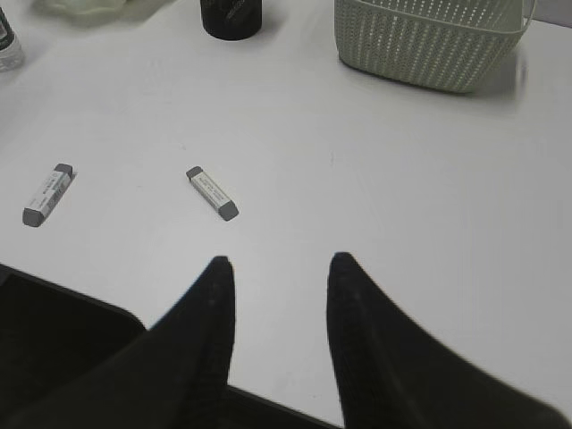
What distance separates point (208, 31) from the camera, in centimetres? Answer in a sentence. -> The estimated depth of point (208, 31) from the camera is 53.9 cm.
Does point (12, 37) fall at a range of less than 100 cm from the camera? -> Yep.
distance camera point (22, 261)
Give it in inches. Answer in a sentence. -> The depth of point (22, 261) is 13.9 in.
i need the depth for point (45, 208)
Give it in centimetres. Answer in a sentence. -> In this image, the depth of point (45, 208) is roughly 36.7 cm.
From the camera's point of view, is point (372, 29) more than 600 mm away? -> Nope.
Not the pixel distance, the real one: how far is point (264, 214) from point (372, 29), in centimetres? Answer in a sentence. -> Point (264, 214) and point (372, 29) are 22.7 cm apart.
